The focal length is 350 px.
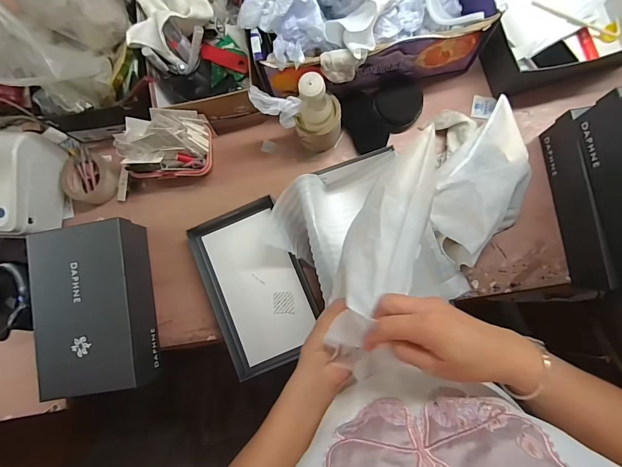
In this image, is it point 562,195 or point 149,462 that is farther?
point 149,462

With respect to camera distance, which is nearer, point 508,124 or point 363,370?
point 363,370

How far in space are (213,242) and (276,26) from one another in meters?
0.396

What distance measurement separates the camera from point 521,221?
648 millimetres

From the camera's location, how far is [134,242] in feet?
2.193

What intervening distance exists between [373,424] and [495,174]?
0.459 m

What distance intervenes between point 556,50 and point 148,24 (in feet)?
2.430

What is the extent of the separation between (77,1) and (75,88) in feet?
0.436

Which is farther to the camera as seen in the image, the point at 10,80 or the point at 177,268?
the point at 177,268

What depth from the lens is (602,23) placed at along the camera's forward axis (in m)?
0.675

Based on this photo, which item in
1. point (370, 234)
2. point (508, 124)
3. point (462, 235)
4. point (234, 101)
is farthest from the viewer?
point (234, 101)

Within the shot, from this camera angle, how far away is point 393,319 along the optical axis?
0.309 metres

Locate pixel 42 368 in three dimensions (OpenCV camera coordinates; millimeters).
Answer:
(-462, 233, 598)

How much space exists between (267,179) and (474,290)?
1.500ft

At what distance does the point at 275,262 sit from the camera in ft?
2.236

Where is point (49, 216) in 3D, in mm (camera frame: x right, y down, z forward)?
(-520, -33, 701)

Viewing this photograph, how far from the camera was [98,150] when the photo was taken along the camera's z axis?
0.727 m

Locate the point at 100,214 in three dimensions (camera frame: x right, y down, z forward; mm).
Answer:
(-439, -39, 736)

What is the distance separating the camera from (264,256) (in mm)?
681

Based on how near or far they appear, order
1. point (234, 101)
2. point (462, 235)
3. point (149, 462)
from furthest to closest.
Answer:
point (149, 462) > point (234, 101) > point (462, 235)

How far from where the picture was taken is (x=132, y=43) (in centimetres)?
60.6

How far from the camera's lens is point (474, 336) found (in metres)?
0.299

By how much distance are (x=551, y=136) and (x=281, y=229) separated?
51.2 cm
